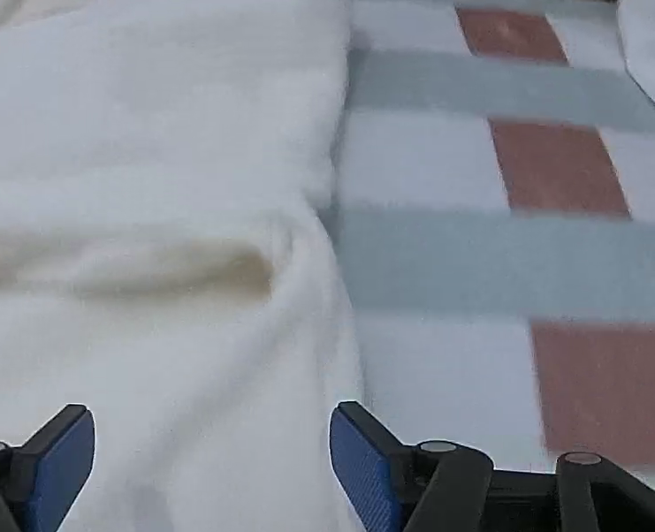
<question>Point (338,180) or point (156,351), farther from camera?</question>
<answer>Point (338,180)</answer>
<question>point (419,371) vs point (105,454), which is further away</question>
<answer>Point (419,371)</answer>
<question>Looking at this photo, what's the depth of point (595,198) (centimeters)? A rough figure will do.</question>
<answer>About 31 cm</answer>
